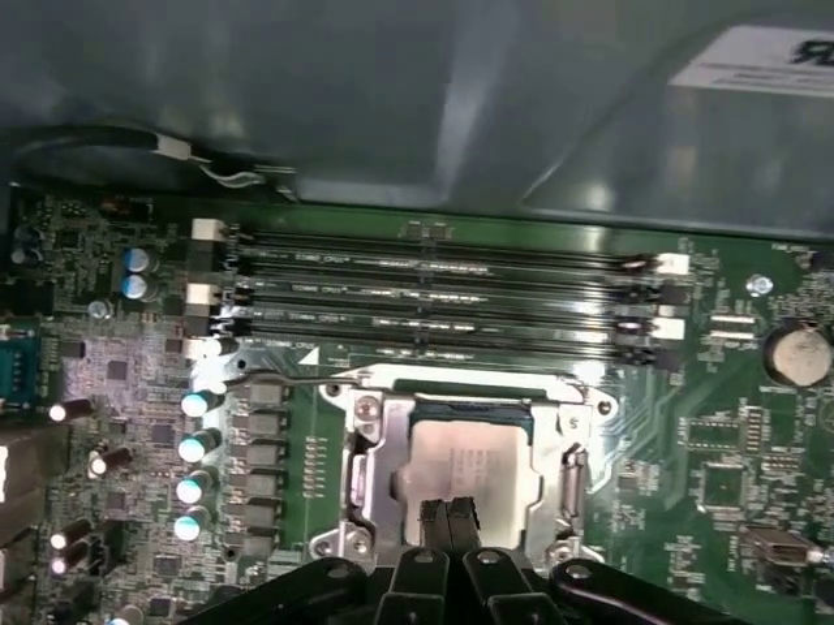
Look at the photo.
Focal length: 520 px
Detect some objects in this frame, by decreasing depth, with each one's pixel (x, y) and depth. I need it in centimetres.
silver metal screw: [757, 285]; 18.2 cm
metal CPU socket bracket: [379, 402]; 17.4 cm
silver metal screw: [366, 409]; 17.4 cm
cylindrical capacitor: [81, 408]; 17.4 cm
cylindrical capacitor: [25, 255]; 17.3 cm
cylindrical capacitor: [78, 529]; 17.3 cm
cylindrical capacitor: [220, 347]; 17.2 cm
cylindrical capacitor: [197, 485]; 17.1 cm
cylindrical capacitor: [194, 404]; 17.1 cm
cylindrical capacitor: [200, 443]; 17.1 cm
cylindrical capacitor: [186, 527]; 17.1 cm
cylindrical capacitor: [138, 288]; 17.0 cm
cylindrical capacitor: [136, 261]; 17.0 cm
cylindrical capacitor: [76, 552]; 17.0 cm
cylindrical capacitor: [102, 464]; 16.7 cm
silver metal screw: [577, 570]; 10.3 cm

